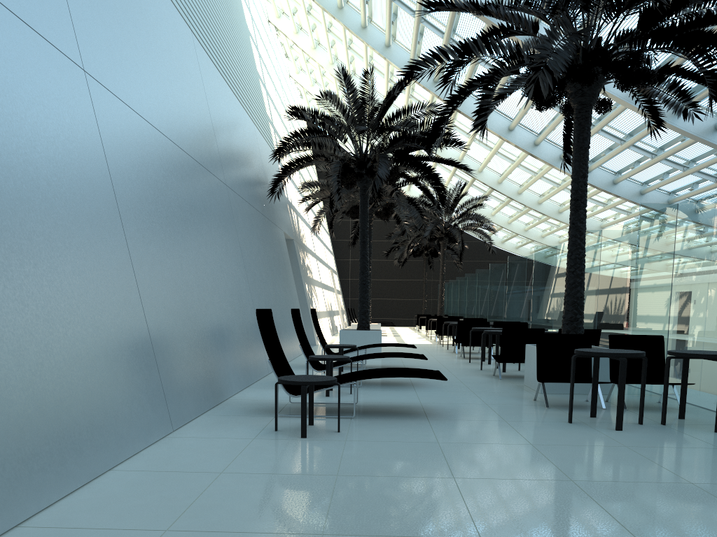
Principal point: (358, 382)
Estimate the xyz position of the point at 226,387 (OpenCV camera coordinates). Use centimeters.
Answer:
(-169, 6, 781)

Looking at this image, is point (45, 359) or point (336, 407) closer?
point (45, 359)

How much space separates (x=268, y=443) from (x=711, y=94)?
22.0 ft

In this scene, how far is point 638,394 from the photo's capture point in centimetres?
862

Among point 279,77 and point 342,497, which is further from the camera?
point 279,77

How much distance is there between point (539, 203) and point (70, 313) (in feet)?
81.1

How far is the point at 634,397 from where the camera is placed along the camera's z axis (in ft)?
27.6

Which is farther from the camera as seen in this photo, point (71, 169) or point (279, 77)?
point (279, 77)

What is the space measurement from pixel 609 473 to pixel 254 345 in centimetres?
667

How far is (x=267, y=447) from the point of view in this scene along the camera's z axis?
5.14 m

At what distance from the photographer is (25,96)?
4.24m

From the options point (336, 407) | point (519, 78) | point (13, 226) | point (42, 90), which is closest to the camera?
point (13, 226)

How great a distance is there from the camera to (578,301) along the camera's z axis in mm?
8934

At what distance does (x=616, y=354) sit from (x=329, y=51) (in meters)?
22.6

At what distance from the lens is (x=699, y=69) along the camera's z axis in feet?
24.2

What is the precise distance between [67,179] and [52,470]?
230cm

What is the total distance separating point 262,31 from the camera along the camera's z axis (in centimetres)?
2184

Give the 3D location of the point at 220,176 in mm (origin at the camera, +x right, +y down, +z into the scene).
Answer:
(-2260, -3361, 9975)

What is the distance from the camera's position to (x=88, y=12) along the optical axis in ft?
18.7

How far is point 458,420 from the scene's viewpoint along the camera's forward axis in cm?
649

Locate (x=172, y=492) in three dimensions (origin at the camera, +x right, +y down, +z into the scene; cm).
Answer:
(-118, 70, 386)

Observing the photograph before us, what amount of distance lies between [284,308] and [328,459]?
9.59 meters

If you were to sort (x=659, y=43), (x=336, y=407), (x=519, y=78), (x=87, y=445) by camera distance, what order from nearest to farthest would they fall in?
(x=87, y=445)
(x=336, y=407)
(x=659, y=43)
(x=519, y=78)
